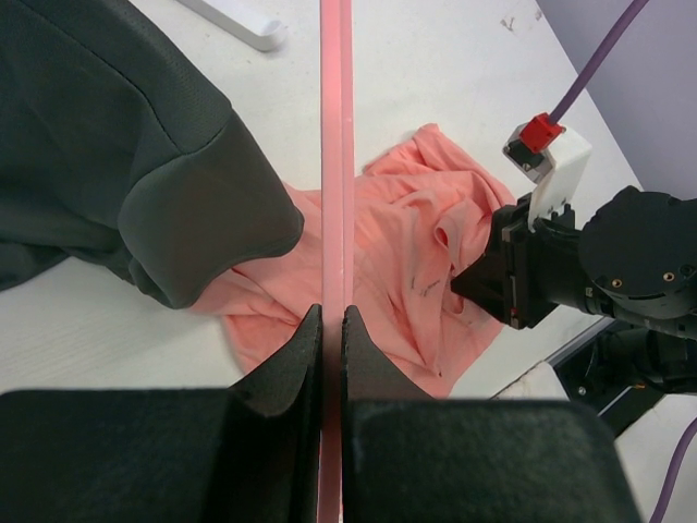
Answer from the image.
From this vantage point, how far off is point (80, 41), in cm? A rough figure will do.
I'd estimate 14 cm.

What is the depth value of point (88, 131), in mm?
Looks like 195 mm.

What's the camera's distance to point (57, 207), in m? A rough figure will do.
That's 0.31 m.

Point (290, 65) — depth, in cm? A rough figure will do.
Somewhere near 48 cm.

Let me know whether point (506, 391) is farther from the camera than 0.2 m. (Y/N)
Y.

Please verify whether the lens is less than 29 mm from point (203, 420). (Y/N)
N.

